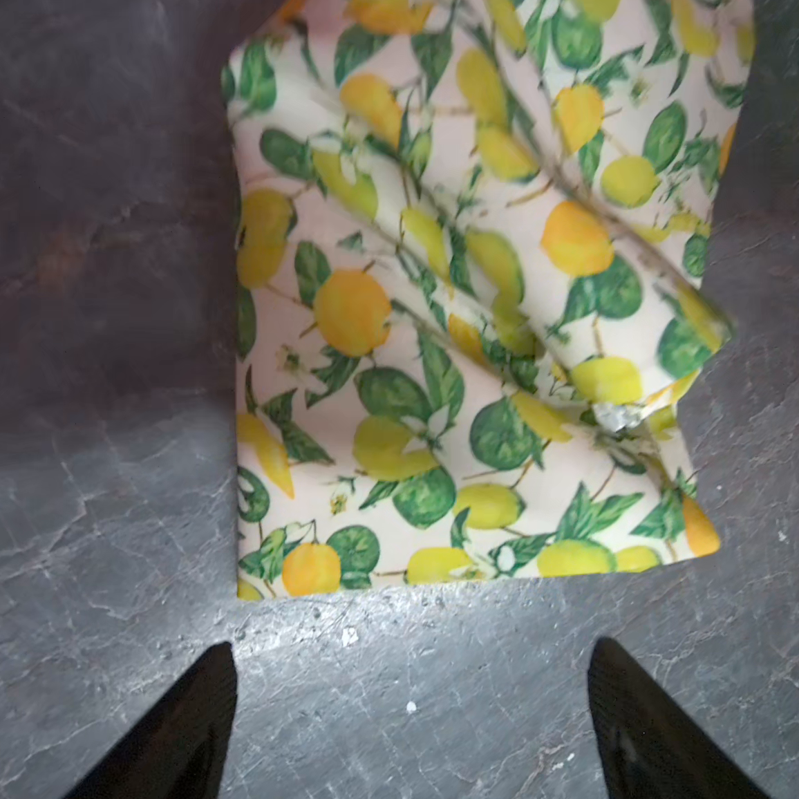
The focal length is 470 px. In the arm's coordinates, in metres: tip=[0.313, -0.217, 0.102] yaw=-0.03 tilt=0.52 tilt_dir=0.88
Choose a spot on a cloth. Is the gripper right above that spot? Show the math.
Cloth: pixel (483, 142)
Going straight down, the gripper lands at: (342, 550)
Gap right in the image ≈ 0.030 m
Gap up in the image ≈ 0.112 m
Image right, in the arm's axes = (cos(yaw), sin(yaw)) = (cos(-0.03), sin(-0.03)) = (1.000, -0.030)
Image up, in the arm's axes = (-sin(yaw), cos(yaw)) = (0.030, 1.000)
Move = gap right * image right + gap up * image up = 0.030 * (1.000, -0.030) + 0.112 * (0.030, 1.000) = (0.033, 0.111) m
New position = tip + move = (0.313, -0.217) + (0.033, 0.111) = (0.346, -0.106) m
Length of the move = sqrt(0.033^2 + 0.111^2) = 0.116 m
Lined up (within 0.02 m)? 0.116 >= 0.02, so no
